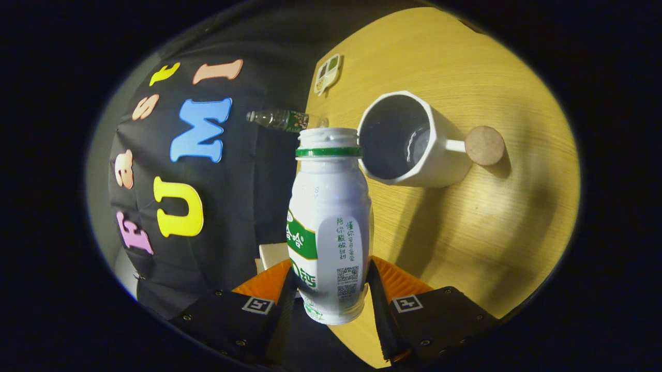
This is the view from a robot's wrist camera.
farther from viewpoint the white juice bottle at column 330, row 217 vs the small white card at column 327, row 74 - the small white card
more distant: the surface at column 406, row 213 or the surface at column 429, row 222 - the surface at column 406, row 213
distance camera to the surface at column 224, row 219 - 62.2 centimeters
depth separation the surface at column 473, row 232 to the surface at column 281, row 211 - 61.6 centimeters
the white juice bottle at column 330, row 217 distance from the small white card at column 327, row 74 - 55.7 centimeters
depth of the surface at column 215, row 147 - 57.6 centimeters
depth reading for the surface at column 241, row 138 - 62.5 centimeters
